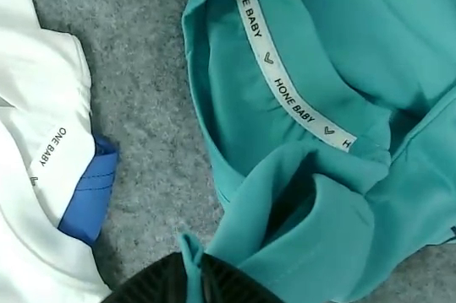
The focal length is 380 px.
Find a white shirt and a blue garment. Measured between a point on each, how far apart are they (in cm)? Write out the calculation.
White shirt: at (2, 166), depth ≈ 18.8 cm
Blue garment: at (88, 196), depth ≈ 19.7 cm
Offset across the image ≈ 4.1 cm
Depth offset = 19.7 - 18.8 = 0.9 cm
Total distance = sqrt(offset across the image^2 + depth offset^2) = sqrt(4.1^2 + 0.9^2) = 4.2 cm
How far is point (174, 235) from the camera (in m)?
0.22
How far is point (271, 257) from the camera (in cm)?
13.7
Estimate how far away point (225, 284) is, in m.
0.11
